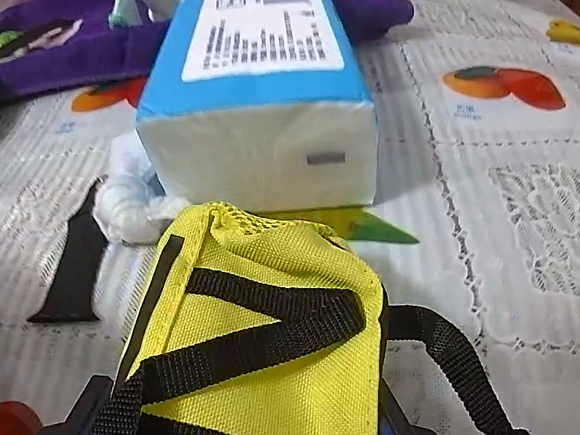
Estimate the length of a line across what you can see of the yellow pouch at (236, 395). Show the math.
Real size: about 6.1 cm
Edges: (117, 384), (378, 410)
Size in pixels = sqrt((378 - 117)^2 + (410 - 384)^2) = 262 px
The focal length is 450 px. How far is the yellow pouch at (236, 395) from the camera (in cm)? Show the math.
Distance from the camera = focal length * real size / size in pixels = 450 * 6.1 / 262 = 10.5 cm
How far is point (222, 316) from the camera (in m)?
0.12
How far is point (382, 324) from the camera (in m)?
0.11
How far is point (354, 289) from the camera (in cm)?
12.0
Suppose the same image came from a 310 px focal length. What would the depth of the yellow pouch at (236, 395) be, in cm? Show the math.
Distance from the camera = focal length * real size / size in pixels = 310 * 6.1 / 262 = 7.2 cm
